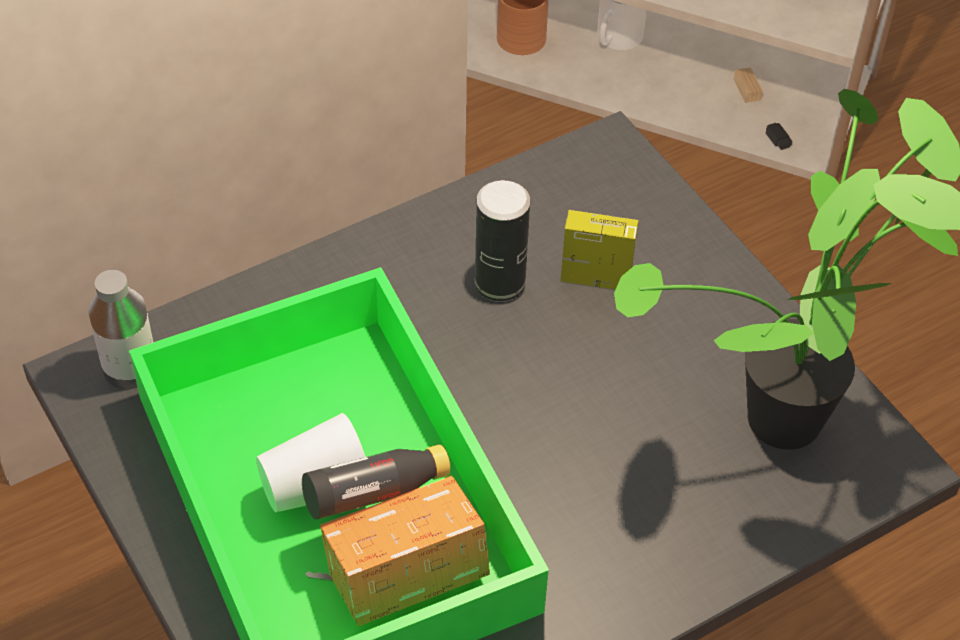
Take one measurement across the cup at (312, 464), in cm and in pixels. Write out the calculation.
Physical size ≈ 9.8 cm
Endpoints: (264, 489), (359, 441)
Size in pixels = √((359 − 264)² + (489 − 441)²) = 106 px
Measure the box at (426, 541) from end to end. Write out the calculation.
Physical size ≈ 14.3 cm
Endpoints: (332, 578), (481, 520)
Size in pixels = √((481 − 332)² + (578 − 520)²) = 160 px
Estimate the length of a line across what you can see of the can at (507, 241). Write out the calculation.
Physical size ≈ 5.1 cm
Endpoints: (476, 240), (527, 242)
Size in pixels = √((527 − 476)² + (242 − 240)²) = 51 px
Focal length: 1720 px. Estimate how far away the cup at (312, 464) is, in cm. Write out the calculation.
Distance from the camera = focal length × physical size / size in pixels = 1720 × 9.8 / 106 = 159.0 cm
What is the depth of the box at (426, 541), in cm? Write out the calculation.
Distance from the camera = focal length × physical size / size in pixels = 1720 × 14.3 / 160 = 153.7 cm
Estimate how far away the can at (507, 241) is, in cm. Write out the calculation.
Distance from the camera = focal length × physical size / size in pixels = 1720 × 5.1 / 51 = 172.0 cm
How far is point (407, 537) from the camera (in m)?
1.512
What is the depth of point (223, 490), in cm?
163.3
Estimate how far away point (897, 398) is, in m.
2.562
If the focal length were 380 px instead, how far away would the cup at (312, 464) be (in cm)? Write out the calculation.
Distance from the camera = focal length × physical size / size in pixels = 380 × 9.8 / 106 = 35.1 cm
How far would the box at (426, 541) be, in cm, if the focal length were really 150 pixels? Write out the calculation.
Distance from the camera = focal length × physical size / size in pixels = 150 × 14.3 / 160 = 13.4 cm
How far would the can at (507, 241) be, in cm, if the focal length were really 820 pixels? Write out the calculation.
Distance from the camera = focal length × physical size / size in pixels = 820 × 5.1 / 51 = 82.0 cm
